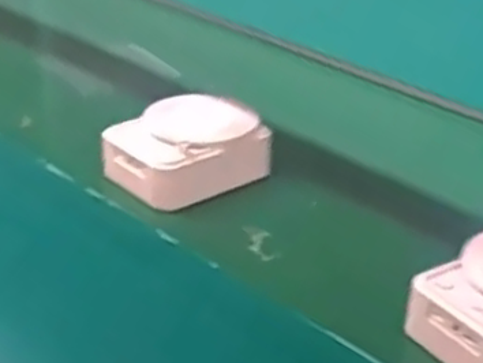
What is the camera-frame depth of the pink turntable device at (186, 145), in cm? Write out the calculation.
Edges: (108, 178), (262, 119)
Actual size parallel to the image plane: about 14.6 cm
Size in the image = sqrt((262 - 108)^2 + (178 - 119)^2) = 165 px
Focal length: about 880 px
Depth = focal length * actual size / size in the image = 880 * 14.6 / 165 = 77.9 cm
